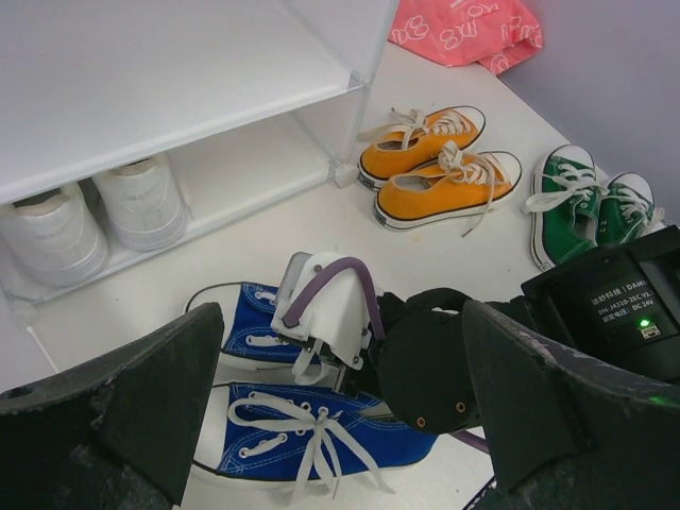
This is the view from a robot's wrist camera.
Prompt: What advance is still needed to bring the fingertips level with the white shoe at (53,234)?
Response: 160 mm.

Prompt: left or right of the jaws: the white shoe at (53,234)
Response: Left.

